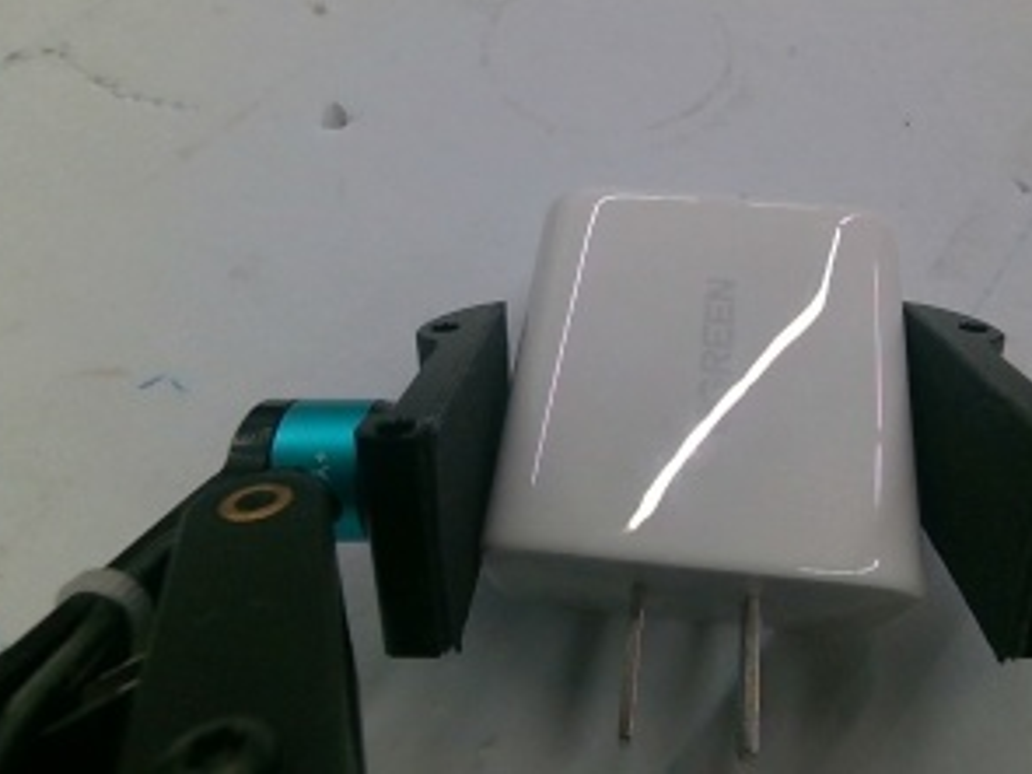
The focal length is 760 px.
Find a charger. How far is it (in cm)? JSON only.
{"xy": [708, 478], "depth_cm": 7.6}
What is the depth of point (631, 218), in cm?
9.0
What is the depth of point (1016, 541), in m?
0.071
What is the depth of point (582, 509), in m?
0.075
